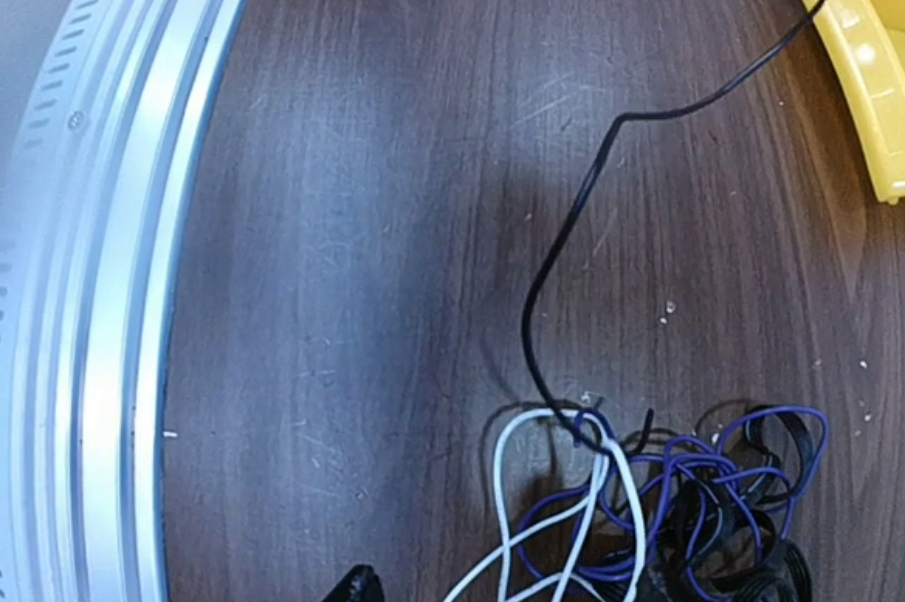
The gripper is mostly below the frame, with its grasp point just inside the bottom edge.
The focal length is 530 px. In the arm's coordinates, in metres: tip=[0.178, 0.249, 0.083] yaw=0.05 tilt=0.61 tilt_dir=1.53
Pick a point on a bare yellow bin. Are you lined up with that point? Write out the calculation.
Bare yellow bin: at (904, 17)
Spot straight below the gripper: (495, 524)
Error right in the picture ≈ 0.223 m
Error up in the picture ≈ 0.225 m
Picture right, in the arm's axes = (cos(yaw), sin(yaw)) = (cos(0.05), sin(0.05)) = (0.999, 0.050)
Picture up, in the arm's axes = (-sin(yaw), cos(yaw)) = (-0.050, 0.999)
Move = error right · picture right + error up · picture up = 0.223 · (0.999, 0.050) + 0.225 · (-0.050, 0.999) = (0.212, 0.236) m
Goal = tip + move = (0.178, 0.249) + (0.212, 0.236) = (0.390, 0.485) m
Distance to move = √(0.212² + 0.236²) = 0.317 m
Lined up (within 0.02 m)? 0.317 ≥ 0.02, so no
